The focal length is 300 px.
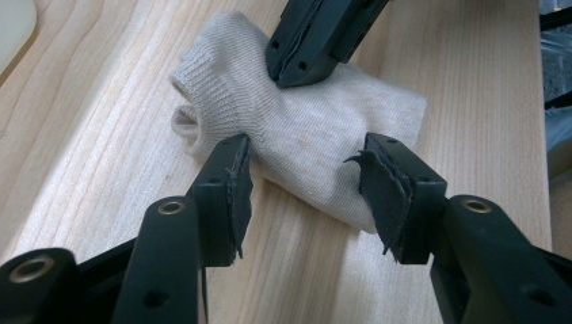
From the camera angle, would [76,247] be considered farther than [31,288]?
Yes

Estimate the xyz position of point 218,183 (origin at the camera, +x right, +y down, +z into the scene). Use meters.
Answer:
(-0.015, 0.005, 0.066)

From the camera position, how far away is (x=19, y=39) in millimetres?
135

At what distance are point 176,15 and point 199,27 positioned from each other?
0.015 meters

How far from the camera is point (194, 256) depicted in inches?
2.06

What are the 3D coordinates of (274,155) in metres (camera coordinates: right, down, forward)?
(-0.004, -0.002, 0.092)

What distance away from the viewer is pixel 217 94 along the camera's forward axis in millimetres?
84

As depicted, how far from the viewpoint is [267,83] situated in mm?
94

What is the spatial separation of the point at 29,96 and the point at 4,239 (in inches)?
2.46

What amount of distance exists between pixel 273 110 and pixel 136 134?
7.0 centimetres

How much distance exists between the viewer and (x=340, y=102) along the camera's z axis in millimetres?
100

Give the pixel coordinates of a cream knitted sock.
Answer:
(297,128)

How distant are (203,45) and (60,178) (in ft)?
0.285

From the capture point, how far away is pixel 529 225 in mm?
122

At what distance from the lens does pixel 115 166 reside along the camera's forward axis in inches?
4.79

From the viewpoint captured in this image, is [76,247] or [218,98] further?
[76,247]

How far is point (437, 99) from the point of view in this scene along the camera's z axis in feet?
0.464

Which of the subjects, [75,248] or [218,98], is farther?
[75,248]
